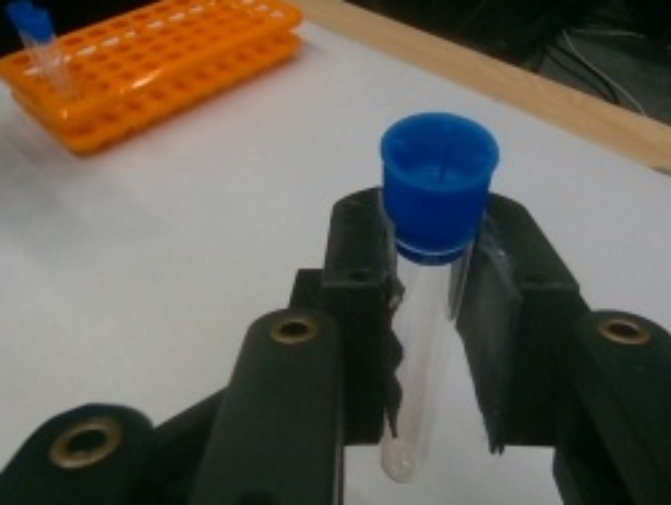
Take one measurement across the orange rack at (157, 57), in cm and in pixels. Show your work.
Real size ≈ 24.7 cm
Opposite edges: (28, 111), (300, 11)
Size in pixels = √((300 − 28)² + (111 − 11)²) = 290 px
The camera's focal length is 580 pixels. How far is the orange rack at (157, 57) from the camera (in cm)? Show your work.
Distance from the camera = focal length × real size / size in pixels = 580 × 24.7 / 290 = 49.4 cm
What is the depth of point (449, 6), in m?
1.649
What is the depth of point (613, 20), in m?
2.032
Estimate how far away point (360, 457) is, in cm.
27.8
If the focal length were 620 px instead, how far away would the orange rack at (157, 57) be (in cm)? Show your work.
Distance from the camera = focal length × real size / size in pixels = 620 × 24.7 / 290 = 52.8 cm
